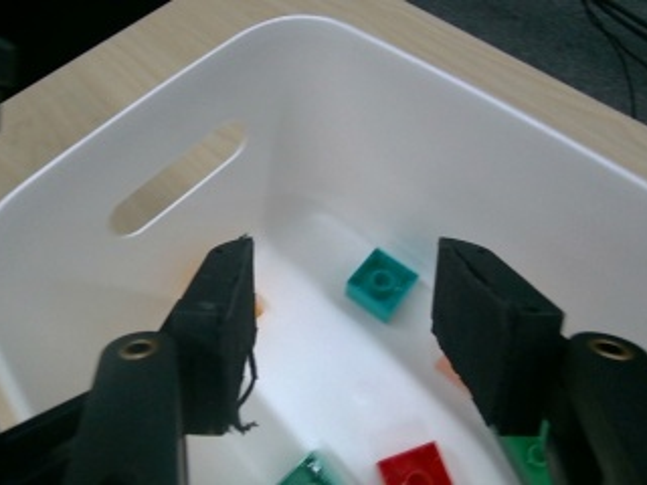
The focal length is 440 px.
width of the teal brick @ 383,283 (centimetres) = 3
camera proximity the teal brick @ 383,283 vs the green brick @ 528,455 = green brick
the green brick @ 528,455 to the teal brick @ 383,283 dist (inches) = 4
